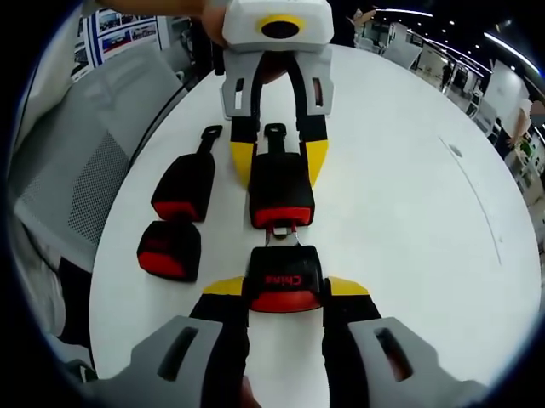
depth of the spot at (302, 280) ... 0.110 meters
depth of the spot at (283, 279) ... 0.110 meters
depth of the spot at (324, 266) ... 0.141 meters
depth of the spot at (213, 167) ... 0.180 meters
depth of the spot at (143, 251) ... 0.109 meters
depth of the spot at (159, 103) ... 0.293 meters
depth to the spot at (289, 308) ... 0.103 meters
